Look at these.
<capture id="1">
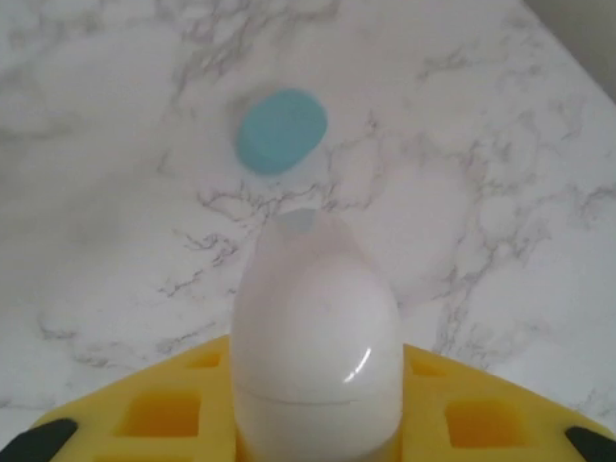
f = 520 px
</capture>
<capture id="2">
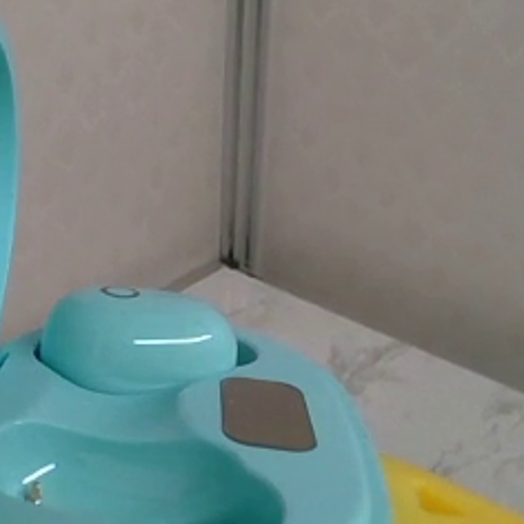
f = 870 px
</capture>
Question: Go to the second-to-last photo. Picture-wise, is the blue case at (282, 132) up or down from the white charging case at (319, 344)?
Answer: up

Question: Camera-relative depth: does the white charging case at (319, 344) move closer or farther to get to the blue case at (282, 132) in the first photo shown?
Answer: farther

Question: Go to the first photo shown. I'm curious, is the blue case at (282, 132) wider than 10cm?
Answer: No.

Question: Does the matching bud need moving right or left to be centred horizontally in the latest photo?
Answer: right

